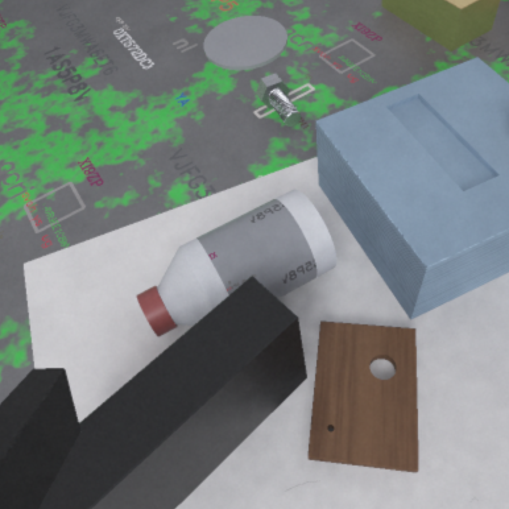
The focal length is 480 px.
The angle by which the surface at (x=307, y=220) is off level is 20 deg.
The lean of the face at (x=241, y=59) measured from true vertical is 89 deg.
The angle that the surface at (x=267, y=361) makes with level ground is 90 deg.
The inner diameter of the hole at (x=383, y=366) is 16 mm.
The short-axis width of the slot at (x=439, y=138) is 26 mm.
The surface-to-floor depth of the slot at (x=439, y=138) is 5 mm.
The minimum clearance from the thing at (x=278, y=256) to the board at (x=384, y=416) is 26 mm.
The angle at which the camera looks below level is 56 deg.
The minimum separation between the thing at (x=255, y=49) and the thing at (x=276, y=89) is 47 mm.
